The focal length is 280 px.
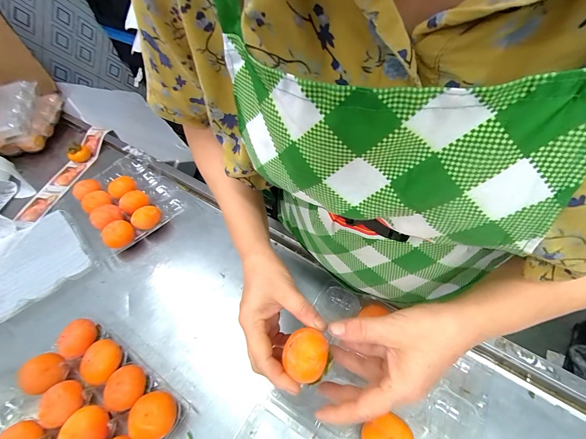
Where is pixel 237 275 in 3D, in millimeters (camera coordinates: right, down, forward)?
(-92, 92, 460)

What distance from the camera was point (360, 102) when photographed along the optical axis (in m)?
0.140

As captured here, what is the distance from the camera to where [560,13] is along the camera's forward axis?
0.116 meters

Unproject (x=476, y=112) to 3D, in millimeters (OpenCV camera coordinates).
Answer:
(89, -52, 135)

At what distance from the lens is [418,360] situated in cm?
21.2

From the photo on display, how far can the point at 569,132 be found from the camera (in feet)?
0.418

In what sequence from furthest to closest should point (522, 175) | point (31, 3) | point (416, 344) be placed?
point (31, 3), point (416, 344), point (522, 175)

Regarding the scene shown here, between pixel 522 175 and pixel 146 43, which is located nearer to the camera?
pixel 522 175

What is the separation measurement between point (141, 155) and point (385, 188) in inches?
24.17

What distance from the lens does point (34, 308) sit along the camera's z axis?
0.428 m

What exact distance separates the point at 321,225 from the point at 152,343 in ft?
1.010

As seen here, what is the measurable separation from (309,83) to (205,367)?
1.246 ft

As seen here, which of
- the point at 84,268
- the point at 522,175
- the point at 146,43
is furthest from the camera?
the point at 84,268

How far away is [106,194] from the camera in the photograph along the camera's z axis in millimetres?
543

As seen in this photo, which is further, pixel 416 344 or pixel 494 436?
pixel 494 436

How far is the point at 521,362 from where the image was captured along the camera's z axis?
337 millimetres

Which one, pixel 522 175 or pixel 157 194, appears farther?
pixel 157 194

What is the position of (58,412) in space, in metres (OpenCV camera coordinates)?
(-0.268, 0.221, 0.319)

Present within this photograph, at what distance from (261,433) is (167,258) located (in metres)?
0.309

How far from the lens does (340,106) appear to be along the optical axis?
5.68 inches

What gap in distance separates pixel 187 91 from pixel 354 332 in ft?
0.906

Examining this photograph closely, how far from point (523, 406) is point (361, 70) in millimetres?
417

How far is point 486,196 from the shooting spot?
155 mm
